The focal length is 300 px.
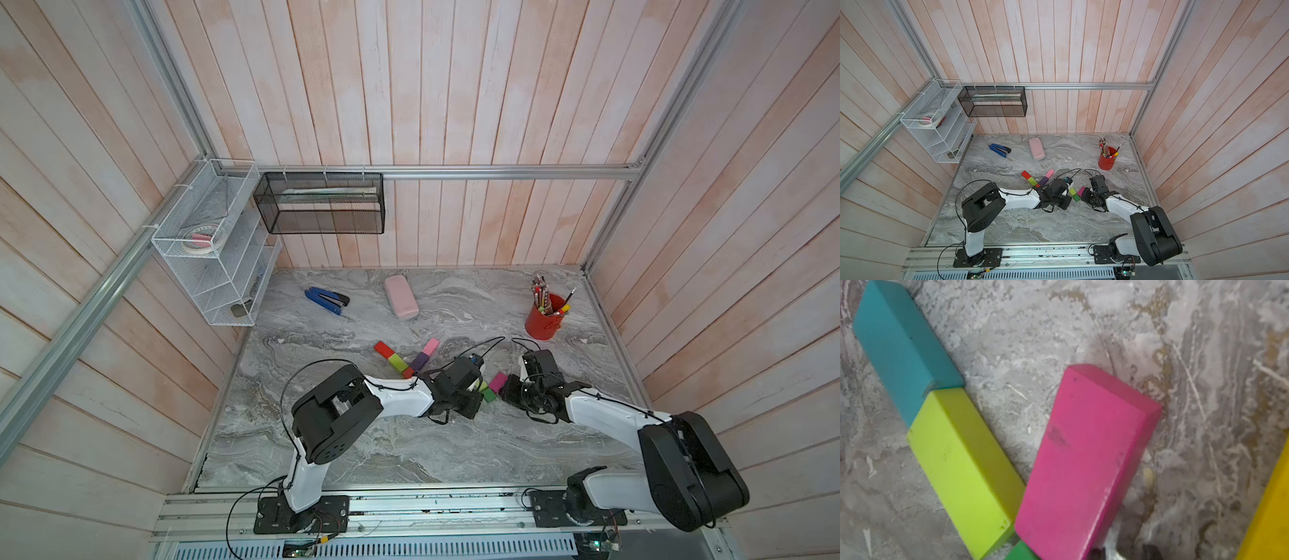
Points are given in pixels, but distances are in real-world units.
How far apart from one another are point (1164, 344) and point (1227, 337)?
1.8cm

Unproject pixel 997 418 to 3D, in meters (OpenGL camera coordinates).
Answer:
(-0.026, 0.001, -0.134)

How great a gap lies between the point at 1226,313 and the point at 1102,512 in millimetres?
63

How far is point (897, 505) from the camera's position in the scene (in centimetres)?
19.8

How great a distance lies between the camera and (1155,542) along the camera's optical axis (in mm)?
96

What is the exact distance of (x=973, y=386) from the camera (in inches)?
5.51

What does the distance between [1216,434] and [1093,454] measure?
0.036 meters

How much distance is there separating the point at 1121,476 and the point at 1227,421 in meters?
0.033

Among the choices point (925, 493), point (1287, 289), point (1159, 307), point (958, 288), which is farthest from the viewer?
point (925, 493)

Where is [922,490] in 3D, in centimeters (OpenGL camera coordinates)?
(-7.1, -3.3, -17.9)

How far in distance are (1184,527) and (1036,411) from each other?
66 millimetres

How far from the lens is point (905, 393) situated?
0.144 metres

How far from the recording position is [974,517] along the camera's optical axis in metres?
0.126

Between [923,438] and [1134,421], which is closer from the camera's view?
[1134,421]

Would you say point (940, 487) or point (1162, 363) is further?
point (940, 487)

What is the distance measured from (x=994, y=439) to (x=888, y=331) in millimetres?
65

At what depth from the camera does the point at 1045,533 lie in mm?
103

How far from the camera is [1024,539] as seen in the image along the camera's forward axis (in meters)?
0.110

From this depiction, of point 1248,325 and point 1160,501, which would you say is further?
point 1160,501

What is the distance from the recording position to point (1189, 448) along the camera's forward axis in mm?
83

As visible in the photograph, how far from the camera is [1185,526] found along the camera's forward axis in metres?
0.088

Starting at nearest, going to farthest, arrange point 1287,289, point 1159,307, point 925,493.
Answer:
point 1287,289 < point 1159,307 < point 925,493

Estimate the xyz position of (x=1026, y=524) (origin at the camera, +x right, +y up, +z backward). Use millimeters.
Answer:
(-11, -33, -108)
